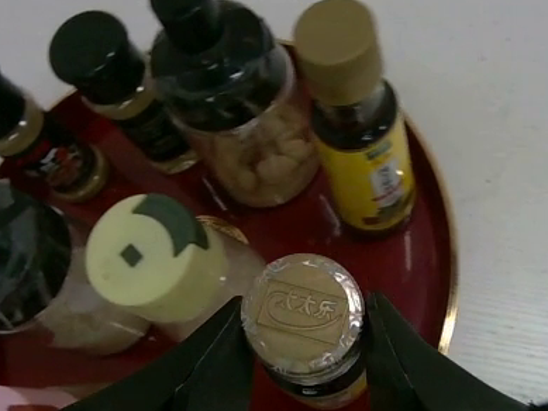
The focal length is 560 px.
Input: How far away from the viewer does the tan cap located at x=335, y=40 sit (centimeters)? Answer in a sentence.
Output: I'd say 17.8 cm.
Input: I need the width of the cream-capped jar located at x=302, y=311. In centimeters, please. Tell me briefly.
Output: Roughly 2.5 cm.
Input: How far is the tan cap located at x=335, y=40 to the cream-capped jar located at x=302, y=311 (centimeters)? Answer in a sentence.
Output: I'd say 9.8 cm.
